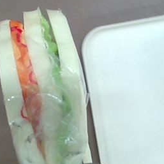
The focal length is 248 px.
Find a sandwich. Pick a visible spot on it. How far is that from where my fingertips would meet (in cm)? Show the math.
Where the fingertips would meet: pixel (56, 152), depth ≈ 16.3 cm
Sandwich: pixel (41, 95), depth ≈ 12.2 cm
Ahead = object depth − fingertip depth = 12.2 − 16.3 = -4.1 cm
Right of the fingertips ≈ -0.4 cm
Down from the fingertips ≈ -4.1 cm
Distance = √(ahead² + right² + down²) = √((-4.1)² + (-0.4)² + (-4.1)²) = 5.8 cm
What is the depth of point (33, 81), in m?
0.125
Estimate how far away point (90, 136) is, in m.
0.379
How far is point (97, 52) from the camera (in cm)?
36.1
